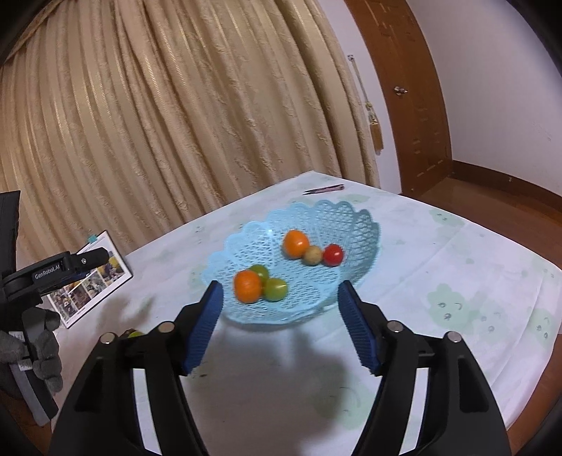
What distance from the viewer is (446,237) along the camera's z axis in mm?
221

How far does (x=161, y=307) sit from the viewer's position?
0.31m

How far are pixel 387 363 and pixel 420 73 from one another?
2.21 metres

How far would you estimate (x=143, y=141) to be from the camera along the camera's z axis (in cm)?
72.9

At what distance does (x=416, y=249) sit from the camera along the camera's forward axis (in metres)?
0.23

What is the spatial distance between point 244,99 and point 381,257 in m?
0.81

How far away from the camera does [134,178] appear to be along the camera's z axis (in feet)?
2.43

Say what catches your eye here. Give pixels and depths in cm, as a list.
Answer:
- tan fruit (312, 255): 26.6 cm
- light blue lattice basket (354, 224): 26.2 cm
- red tomato (332, 254): 25.3 cm

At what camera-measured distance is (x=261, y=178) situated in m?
0.99

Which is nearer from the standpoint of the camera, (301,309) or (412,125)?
(301,309)

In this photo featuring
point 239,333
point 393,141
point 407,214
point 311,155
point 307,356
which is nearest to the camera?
point 307,356

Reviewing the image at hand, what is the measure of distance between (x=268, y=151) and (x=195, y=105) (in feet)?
1.22

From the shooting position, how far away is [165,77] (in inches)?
24.94

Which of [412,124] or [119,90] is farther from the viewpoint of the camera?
[412,124]

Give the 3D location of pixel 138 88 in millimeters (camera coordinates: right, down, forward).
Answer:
(-588, -591, 614)

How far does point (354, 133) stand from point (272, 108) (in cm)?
43.9

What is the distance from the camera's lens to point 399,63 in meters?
1.11

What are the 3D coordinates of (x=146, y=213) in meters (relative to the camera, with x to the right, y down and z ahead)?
(-0.589, -0.075, 0.832)
